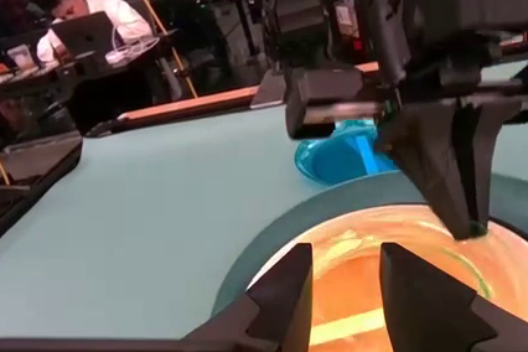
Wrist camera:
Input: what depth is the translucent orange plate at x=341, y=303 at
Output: ~0.25 meters
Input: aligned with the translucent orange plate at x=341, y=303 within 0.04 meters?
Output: no
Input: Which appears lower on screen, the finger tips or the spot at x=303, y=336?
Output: the spot at x=303, y=336
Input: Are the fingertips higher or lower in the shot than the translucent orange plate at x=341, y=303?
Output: higher
